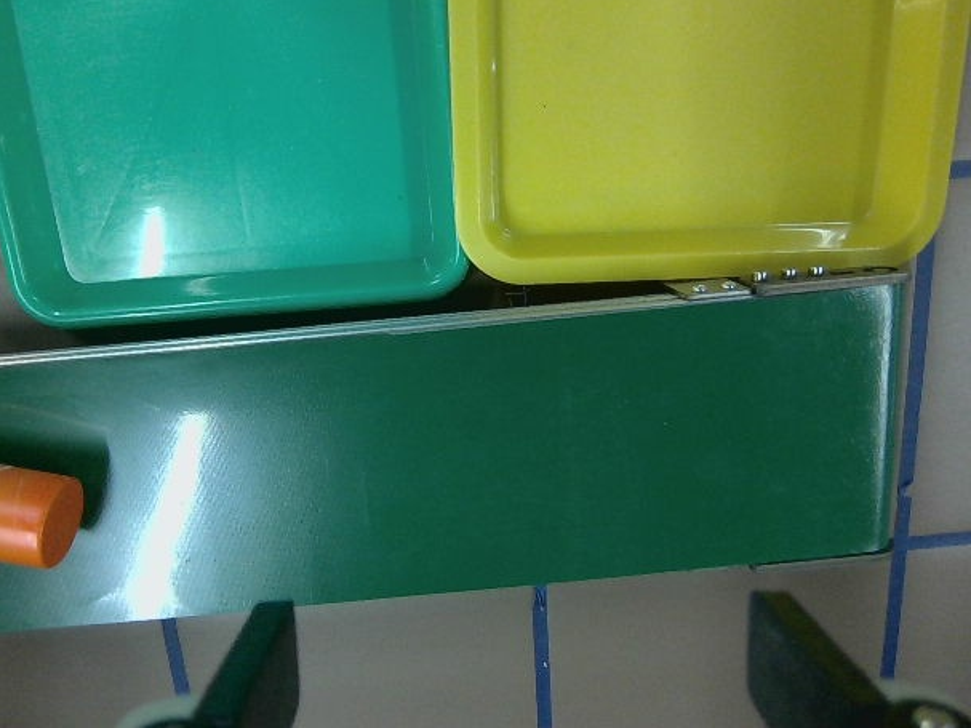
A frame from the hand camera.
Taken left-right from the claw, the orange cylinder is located 8.9 inches to the left.
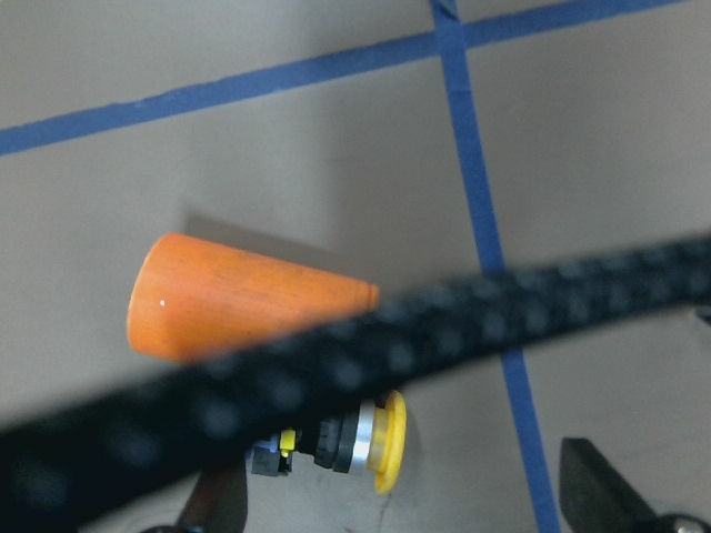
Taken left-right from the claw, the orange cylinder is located 2.5 inches to the left.
